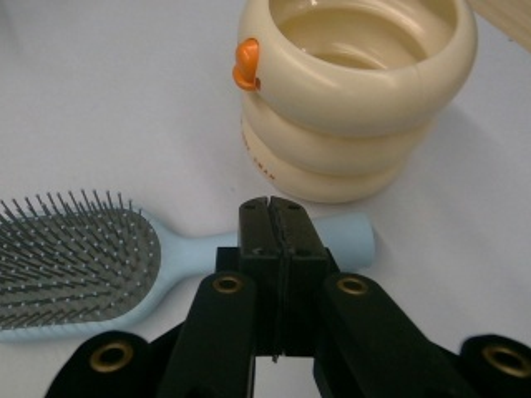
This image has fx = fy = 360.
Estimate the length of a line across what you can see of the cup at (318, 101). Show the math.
Real size ≈ 9.0 cm
Edges: (243, 101), (448, 101)
Apparent size = 448 − 243 = 205 px
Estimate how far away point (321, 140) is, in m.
0.164
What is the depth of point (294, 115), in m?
0.155
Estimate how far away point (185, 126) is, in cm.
24.9
